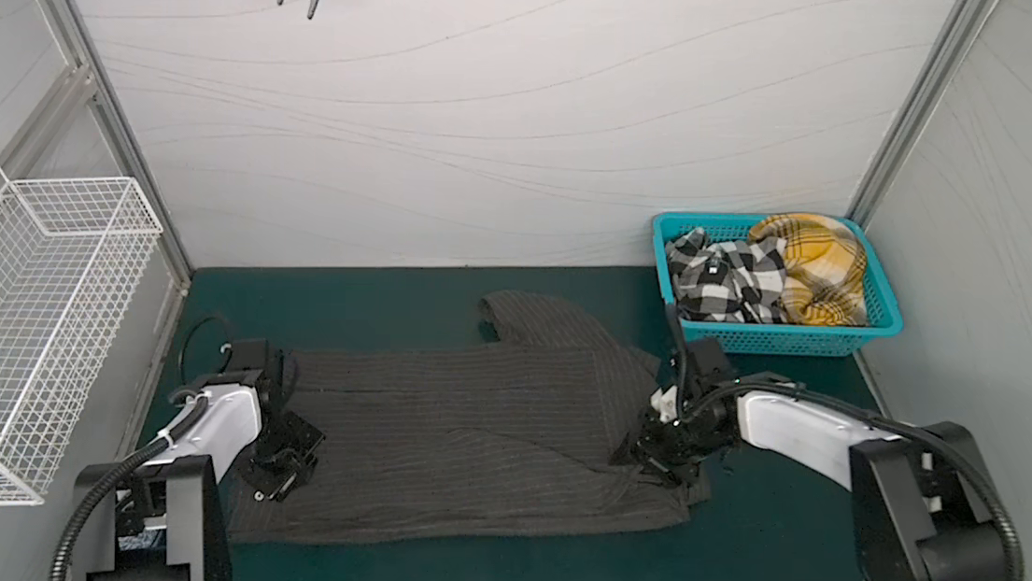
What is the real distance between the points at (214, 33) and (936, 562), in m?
1.011
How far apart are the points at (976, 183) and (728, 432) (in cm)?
55.1
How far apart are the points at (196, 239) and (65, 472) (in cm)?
67.4
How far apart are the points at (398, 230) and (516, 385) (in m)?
0.355
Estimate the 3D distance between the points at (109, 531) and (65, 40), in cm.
74.7
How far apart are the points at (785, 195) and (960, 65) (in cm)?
29.8
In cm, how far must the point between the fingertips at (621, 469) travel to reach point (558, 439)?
10.7
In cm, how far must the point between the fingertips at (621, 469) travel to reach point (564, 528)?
11.6
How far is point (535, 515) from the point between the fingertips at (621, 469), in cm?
13.7
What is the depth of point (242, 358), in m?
0.792
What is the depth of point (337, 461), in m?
0.980
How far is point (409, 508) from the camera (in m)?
0.938
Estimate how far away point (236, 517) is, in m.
0.917
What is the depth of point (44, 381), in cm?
61.1
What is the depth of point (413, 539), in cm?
91.2
